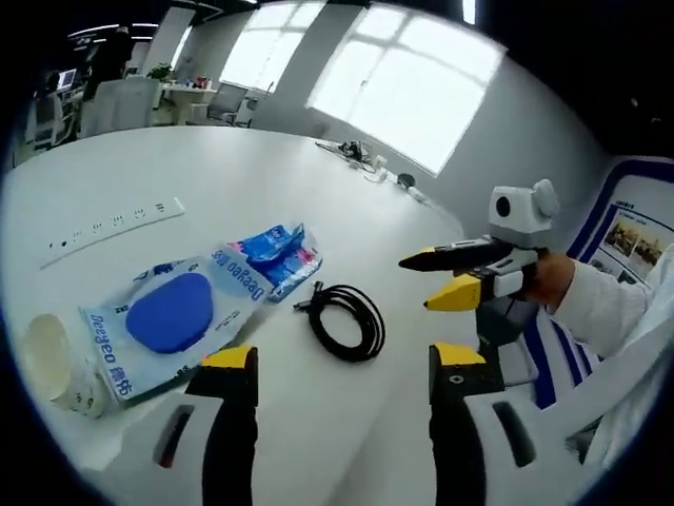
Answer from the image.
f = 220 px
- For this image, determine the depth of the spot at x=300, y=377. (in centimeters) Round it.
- ~20 cm.
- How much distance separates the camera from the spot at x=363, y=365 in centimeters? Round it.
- ~25 cm.
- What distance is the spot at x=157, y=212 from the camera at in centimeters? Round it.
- ~26 cm.
